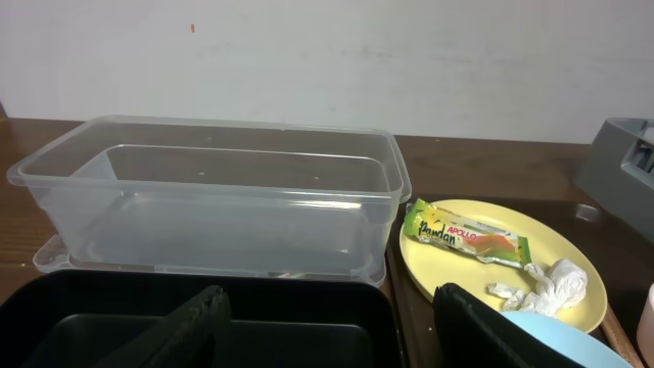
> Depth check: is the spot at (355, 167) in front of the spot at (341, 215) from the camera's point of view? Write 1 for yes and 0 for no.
0
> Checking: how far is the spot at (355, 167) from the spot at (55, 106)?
22.2 inches
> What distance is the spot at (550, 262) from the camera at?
13.5 inches
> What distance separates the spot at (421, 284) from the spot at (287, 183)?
7.4 inches
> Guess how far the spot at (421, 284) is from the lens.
11.7 inches
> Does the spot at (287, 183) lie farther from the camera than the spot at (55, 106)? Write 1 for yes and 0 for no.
0
